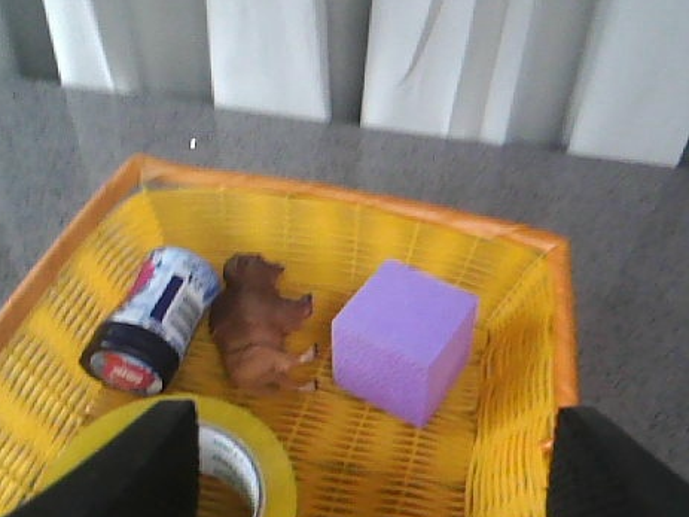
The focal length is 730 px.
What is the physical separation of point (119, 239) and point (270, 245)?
0.300 ft

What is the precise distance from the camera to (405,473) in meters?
0.40

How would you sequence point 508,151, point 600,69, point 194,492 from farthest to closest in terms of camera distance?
point 508,151 > point 600,69 > point 194,492

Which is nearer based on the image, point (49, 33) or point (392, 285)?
point (392, 285)

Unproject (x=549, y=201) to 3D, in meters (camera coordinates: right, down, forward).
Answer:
(0.165, -0.045, 0.584)

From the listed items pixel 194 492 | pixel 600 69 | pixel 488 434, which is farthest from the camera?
pixel 600 69

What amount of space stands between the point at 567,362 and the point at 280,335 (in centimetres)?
16.4

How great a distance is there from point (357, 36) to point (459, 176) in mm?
148

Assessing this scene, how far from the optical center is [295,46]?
24.23 inches

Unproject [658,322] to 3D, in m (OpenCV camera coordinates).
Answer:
(0.216, 0.044, 0.496)

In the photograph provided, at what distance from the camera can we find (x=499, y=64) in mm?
616

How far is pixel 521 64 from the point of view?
0.61 metres

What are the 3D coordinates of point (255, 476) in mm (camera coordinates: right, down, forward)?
(-41, 100, 338)

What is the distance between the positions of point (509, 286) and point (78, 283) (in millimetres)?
257

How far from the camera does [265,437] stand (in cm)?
35.5

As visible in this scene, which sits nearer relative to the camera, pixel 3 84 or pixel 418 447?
pixel 418 447

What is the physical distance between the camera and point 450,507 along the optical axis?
38.4cm

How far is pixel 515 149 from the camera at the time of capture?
0.64m

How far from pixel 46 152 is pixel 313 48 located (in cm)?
22.7

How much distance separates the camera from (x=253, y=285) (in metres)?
0.44

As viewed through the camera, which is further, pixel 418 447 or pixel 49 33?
pixel 49 33

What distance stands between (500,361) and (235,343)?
15.6 cm

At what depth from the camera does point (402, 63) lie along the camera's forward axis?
24.56 inches
